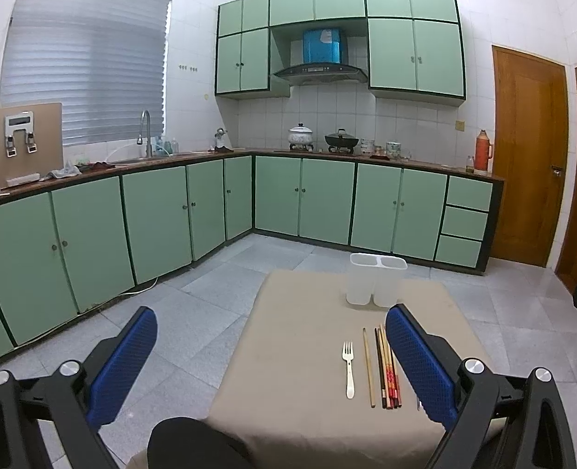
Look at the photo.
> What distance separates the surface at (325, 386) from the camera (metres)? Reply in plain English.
Roughly 0.47 m.
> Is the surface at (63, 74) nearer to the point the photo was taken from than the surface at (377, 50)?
yes
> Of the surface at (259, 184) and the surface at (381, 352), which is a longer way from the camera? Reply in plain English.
Probably the surface at (259, 184).
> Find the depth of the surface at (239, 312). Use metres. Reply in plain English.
It's about 1.52 m away.
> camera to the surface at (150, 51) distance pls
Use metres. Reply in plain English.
1.78 m or so.
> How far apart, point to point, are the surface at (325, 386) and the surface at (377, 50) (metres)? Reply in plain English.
Around 2.28 m.
